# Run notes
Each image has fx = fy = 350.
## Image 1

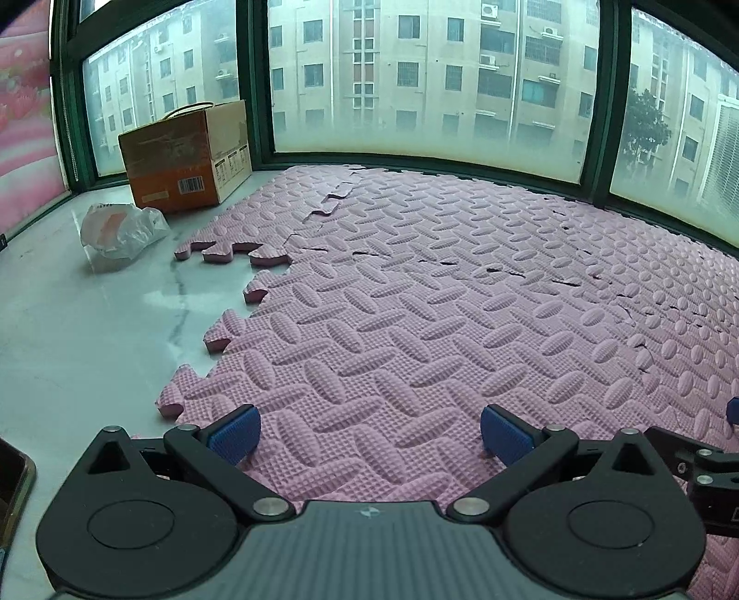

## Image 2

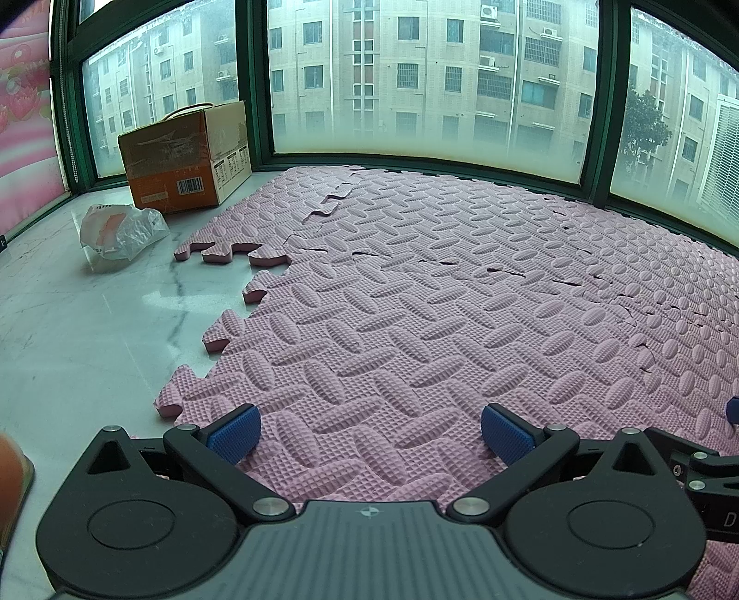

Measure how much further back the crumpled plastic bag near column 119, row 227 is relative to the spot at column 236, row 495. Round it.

9 in

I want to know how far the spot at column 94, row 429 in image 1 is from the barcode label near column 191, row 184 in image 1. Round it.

15 in

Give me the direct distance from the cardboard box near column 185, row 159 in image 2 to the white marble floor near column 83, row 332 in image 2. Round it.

11 in

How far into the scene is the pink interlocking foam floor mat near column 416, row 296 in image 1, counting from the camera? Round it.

9 in

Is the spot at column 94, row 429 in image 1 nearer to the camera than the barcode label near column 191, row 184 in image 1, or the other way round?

the spot at column 94, row 429 in image 1

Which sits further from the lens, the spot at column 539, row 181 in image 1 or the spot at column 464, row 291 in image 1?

the spot at column 539, row 181 in image 1

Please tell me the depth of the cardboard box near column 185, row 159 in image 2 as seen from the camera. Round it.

15 in

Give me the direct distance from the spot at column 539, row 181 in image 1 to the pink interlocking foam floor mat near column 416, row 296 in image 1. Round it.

16 in

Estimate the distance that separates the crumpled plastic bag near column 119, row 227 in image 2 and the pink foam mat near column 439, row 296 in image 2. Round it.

14 in

